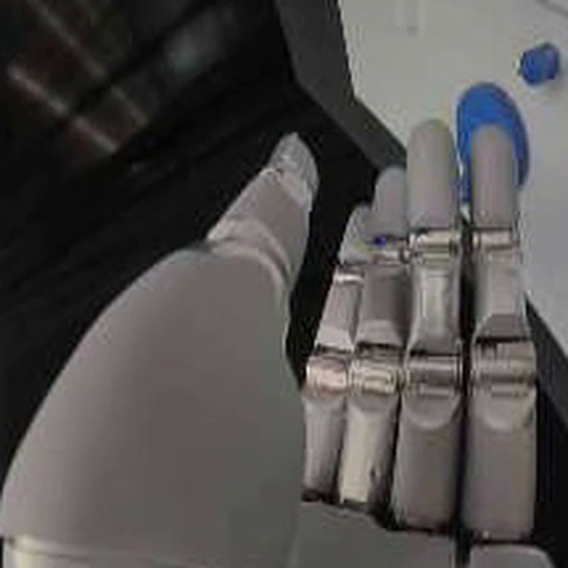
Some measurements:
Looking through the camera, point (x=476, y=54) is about 19.0 cm away.
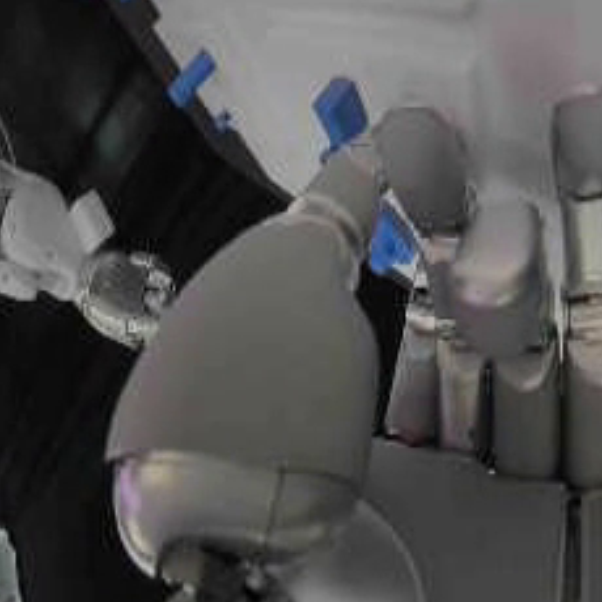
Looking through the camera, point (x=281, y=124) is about 25.5 cm away.
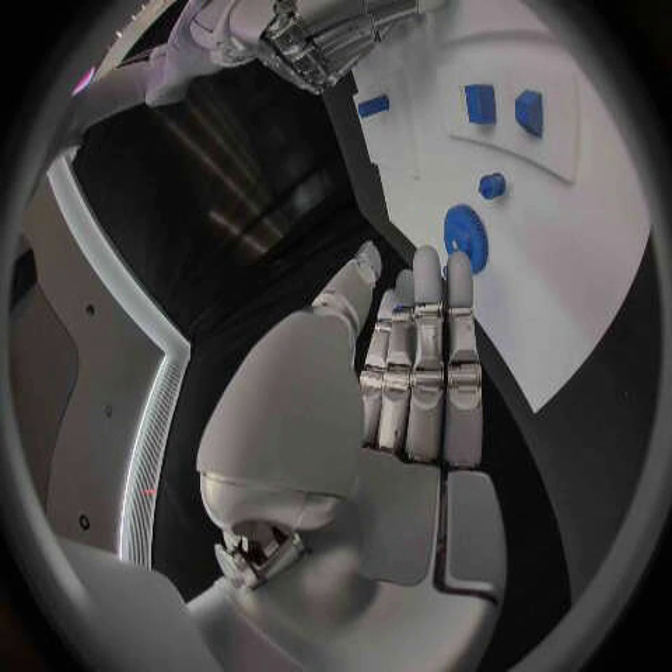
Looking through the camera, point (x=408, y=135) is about 17.1 cm away.
